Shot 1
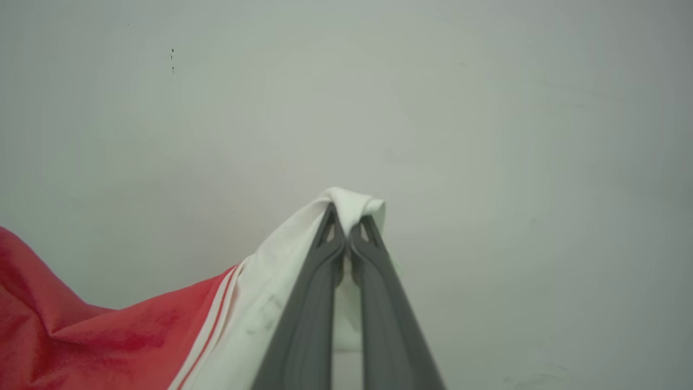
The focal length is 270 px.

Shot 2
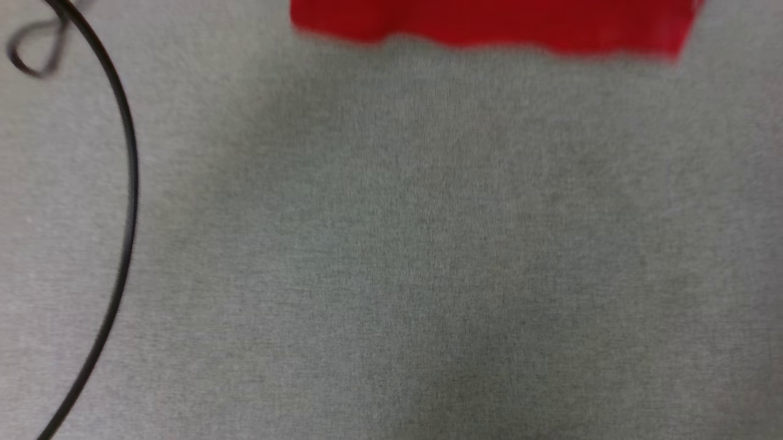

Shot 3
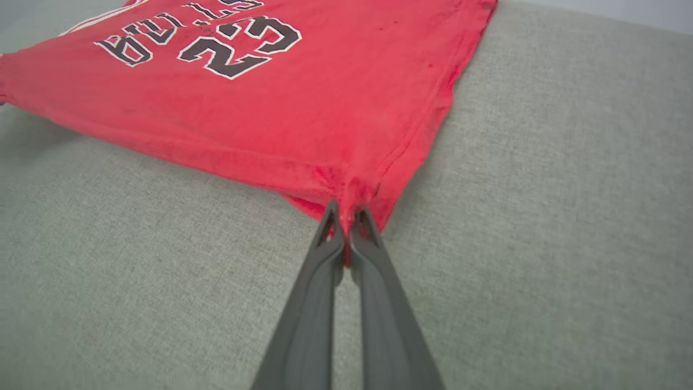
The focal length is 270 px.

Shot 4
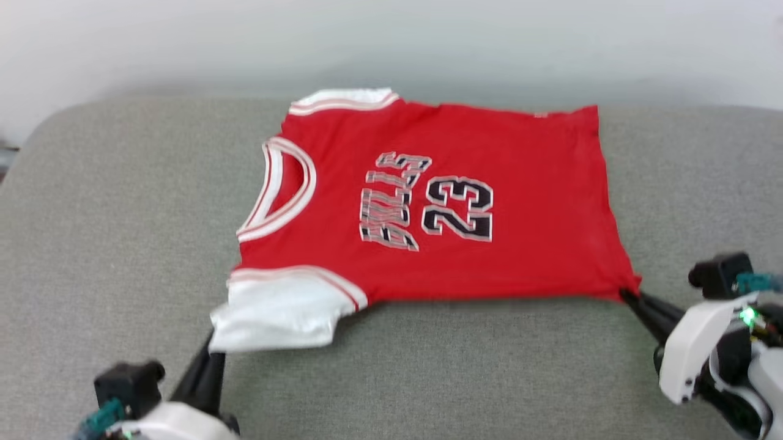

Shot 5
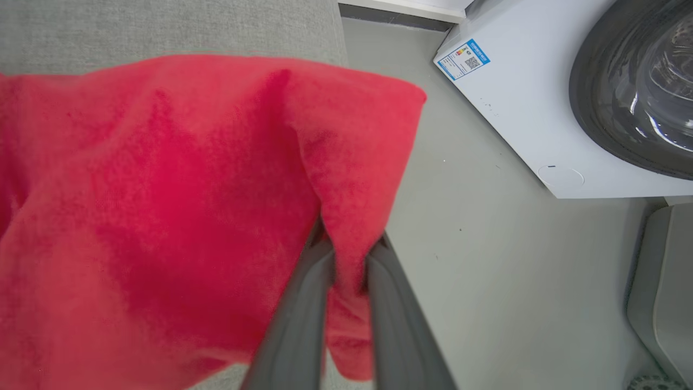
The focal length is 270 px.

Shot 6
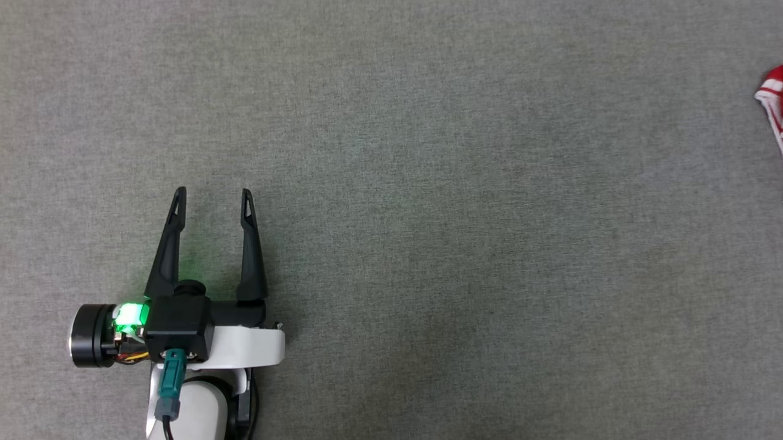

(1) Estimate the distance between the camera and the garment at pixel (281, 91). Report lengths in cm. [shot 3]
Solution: Somewhere near 19.9 cm.
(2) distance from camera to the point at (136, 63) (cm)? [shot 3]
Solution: It's about 23.8 cm away.
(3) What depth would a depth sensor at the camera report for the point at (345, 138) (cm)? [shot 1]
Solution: Close to 36.7 cm.
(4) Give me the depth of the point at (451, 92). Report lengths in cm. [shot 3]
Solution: 18.2 cm from the camera.
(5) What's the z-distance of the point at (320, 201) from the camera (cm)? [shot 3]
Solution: It's 15.2 cm away.
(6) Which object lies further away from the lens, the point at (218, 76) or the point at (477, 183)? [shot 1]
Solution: Looks like the point at (218, 76).
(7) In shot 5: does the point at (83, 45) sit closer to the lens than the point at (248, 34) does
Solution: Yep
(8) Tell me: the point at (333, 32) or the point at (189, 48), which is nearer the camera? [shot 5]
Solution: The point at (189, 48), it seems.
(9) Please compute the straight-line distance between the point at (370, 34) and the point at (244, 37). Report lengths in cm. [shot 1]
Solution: Around 18.8 cm.
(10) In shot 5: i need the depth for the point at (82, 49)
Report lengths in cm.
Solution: Maybe 12.5 cm.
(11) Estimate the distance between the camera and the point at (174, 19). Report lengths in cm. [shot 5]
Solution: Roughly 14.6 cm.
